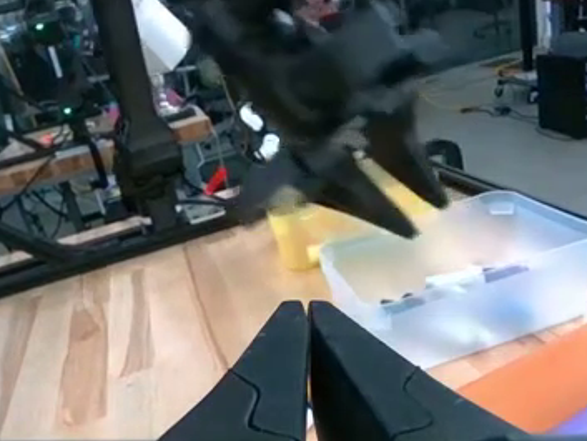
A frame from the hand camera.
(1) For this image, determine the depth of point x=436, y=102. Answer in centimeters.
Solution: ~475.0 cm.
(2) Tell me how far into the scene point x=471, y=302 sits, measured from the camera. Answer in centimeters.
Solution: ~37.0 cm.
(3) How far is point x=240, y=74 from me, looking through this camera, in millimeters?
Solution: ~365 mm.
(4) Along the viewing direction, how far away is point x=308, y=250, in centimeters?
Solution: ~57.8 cm.
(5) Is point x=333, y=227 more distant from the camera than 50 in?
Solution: No.
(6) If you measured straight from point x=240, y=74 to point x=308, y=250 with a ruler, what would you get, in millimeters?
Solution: ~255 mm.
